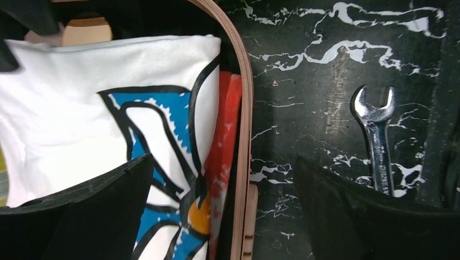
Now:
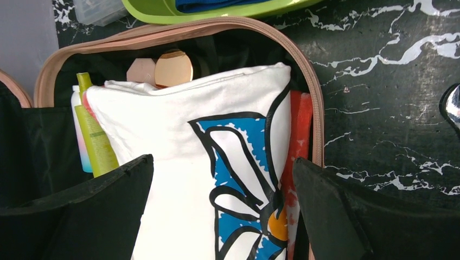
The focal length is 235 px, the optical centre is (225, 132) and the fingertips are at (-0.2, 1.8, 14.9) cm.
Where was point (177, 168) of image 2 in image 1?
[82, 153]
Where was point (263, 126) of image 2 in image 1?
[187, 101]
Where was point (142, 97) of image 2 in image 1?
[38, 55]
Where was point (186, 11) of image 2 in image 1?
out of view
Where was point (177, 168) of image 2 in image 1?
[83, 153]
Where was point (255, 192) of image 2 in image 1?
[175, 178]
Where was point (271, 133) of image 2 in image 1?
[196, 109]
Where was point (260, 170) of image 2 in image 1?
[182, 153]
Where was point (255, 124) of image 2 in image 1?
[179, 100]
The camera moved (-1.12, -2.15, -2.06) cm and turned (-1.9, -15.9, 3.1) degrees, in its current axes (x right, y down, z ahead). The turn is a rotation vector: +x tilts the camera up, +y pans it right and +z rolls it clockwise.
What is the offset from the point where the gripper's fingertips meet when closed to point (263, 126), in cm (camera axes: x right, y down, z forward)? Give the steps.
In image 1: (187, 101)
Lens distortion: small
Without the rotation = (187, 101) rotated by (1.9, 15.9, -3.1) degrees = (251, 94)
Shift in y = 94 - 126 = -32 px
Pixels from centre = 94 - 132 = -38 px
Depth = (focal length × move down - pixels from centre × move ahead) / shift = (235 × (-2.15) - (-38) × (-2.06)) / (-32) = (-505.25 - 78.28) / (-32) = -583.53 / (-32) = 18.2 cm
Right of the camera = (x - centre x) × depth / focal length = (263 - 225) × 18.2 / 235 = 2.9 cm
Down from the camera = (y - centre y) × depth / focal length = (126 - 132) × 18.2 / 235 = -0.5 cm
From the fingertips = (right, down, depth) - fingertips = (2.9, -0.5, 18.2) - (-0.2, 1.8, 14.9) = (3.1, -2.3, 3.3) cm
Between the fingers? no
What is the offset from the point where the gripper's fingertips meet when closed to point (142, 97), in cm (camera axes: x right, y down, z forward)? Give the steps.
In image 1: (38, 55)
Lens distortion: small
Without the rotation = (38, 55) rotated by (1.9, 15.9, -3.1) degrees = (123, 66)
Shift in y = 66 - 97 = -31 px
Pixels from centre = 66 - 132 = -66 px
Depth = (focal length × move down - pixels from centre × move ahead) / shift = (235 × (-2.15) - (-66) × (-2.06)) / (-31) = (-505.25 - 135.96) / (-31) = -641.21 / (-31) = 20.7 cm
Right of the camera = (x - centre x) × depth / focal length = (142 - 225) × 20.7 / 235 = -7.3 cm
Down from the camera = (y - centre y) × depth / focal length = (97 - 132) × 20.7 / 235 = -3.1 cm
From the fingertips = (right, down, depth) - fingertips = (-7.3, -3.1, 20.7) - (-0.2, 1.8, 14.9) = (-7.1, -4.9, 5.8) cm
Between the fingers? no
